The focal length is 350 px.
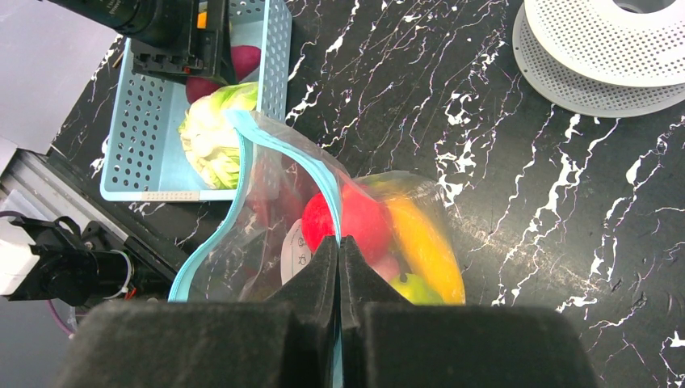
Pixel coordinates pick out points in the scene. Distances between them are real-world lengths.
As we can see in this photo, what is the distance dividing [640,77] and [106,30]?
751 mm

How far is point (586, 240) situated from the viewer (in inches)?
13.59

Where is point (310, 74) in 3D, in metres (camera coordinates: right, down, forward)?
(-0.044, -0.166, 0.471)

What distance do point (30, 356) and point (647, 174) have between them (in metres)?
0.82

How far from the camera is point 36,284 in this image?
0.36 meters

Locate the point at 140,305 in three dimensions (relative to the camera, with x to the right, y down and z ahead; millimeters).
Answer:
(-20, 11, 35)

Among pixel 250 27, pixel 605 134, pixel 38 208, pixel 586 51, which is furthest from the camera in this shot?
pixel 38 208

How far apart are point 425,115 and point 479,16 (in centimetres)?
14.0

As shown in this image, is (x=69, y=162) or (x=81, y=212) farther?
(x=69, y=162)

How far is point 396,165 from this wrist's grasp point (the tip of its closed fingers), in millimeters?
279

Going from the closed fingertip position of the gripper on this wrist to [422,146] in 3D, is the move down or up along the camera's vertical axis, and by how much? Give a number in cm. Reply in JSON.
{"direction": "up", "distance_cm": 7.9}

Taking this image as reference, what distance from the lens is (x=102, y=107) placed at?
0.57 meters

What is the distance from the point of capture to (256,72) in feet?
1.53

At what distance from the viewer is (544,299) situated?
345 millimetres

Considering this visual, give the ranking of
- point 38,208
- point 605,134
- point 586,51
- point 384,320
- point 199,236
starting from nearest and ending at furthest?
point 384,320 → point 586,51 → point 605,134 → point 199,236 → point 38,208

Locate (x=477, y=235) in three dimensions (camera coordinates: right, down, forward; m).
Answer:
(0.144, 0.041, 0.374)

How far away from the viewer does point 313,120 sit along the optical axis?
0.46 meters

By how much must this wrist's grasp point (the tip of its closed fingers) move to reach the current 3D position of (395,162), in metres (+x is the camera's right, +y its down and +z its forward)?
(0.064, -0.061, 0.266)

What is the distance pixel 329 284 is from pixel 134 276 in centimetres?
47.9

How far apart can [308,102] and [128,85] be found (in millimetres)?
236

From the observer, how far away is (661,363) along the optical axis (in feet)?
1.02

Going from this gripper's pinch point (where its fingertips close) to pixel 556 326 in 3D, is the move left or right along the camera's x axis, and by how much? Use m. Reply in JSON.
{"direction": "right", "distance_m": 0.022}

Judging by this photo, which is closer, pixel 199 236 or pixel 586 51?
pixel 586 51

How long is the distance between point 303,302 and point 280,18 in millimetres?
459

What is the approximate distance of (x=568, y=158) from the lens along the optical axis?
0.36 meters

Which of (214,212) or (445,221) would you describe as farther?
(214,212)

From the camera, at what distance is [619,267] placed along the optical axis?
13.12 inches
